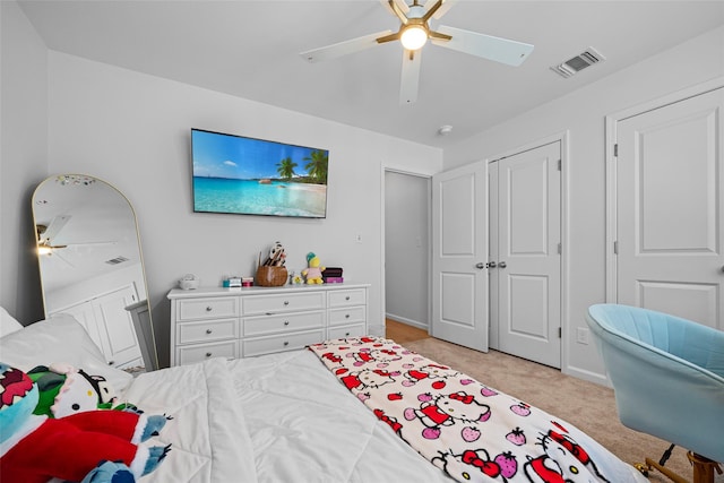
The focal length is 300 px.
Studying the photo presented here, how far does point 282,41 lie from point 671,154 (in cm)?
288

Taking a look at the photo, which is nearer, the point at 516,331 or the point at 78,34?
the point at 78,34

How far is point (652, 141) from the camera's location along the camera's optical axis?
227cm

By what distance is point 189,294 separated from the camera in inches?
86.7

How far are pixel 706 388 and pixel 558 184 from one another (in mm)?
2132

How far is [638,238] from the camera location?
7.63 ft

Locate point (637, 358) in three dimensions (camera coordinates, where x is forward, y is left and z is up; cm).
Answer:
(123, -112, -47)

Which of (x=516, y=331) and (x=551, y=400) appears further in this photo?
(x=516, y=331)

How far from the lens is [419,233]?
4492mm

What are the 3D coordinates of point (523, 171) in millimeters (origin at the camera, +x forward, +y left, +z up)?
(3123, -1662, 723)

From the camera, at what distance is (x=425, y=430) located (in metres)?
0.91

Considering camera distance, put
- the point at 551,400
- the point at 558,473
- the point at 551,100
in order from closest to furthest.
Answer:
the point at 558,473, the point at 551,400, the point at 551,100

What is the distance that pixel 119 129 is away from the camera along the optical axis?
238 cm

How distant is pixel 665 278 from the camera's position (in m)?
2.18

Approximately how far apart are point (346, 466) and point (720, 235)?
273 cm

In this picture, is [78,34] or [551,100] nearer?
[78,34]

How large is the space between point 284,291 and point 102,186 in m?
1.52

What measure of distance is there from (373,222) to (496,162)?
5.00 ft

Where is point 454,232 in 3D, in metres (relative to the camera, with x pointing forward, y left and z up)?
(3.69, -1.12, 0.11)

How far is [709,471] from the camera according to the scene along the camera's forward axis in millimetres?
1215

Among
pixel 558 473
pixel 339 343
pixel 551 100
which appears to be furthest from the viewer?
pixel 551 100

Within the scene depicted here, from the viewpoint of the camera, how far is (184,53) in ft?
7.29

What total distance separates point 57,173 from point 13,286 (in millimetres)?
916
